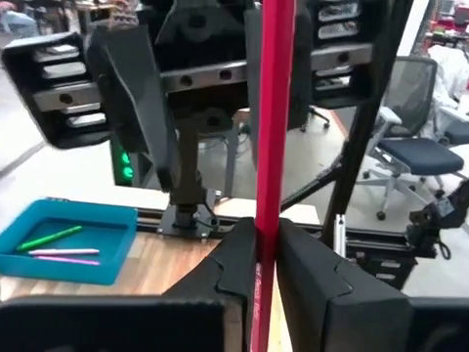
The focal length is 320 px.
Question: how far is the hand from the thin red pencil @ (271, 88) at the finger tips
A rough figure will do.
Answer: 5 centimetres

